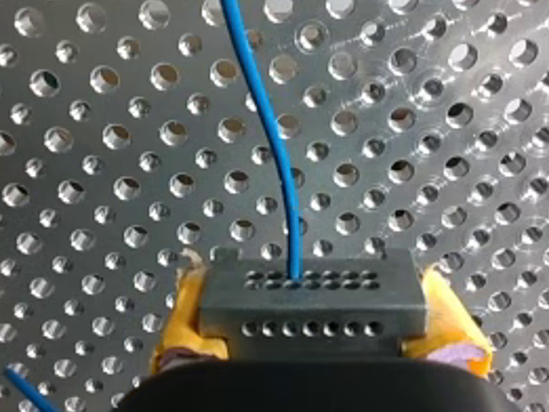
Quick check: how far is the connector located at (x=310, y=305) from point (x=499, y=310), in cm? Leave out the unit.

16.4

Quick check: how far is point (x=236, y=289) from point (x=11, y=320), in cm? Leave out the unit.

17.0

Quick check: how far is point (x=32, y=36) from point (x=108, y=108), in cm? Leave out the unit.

3.2

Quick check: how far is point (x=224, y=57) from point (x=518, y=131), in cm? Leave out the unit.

10.7

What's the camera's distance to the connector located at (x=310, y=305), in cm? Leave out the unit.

11.9

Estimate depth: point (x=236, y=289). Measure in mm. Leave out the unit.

125

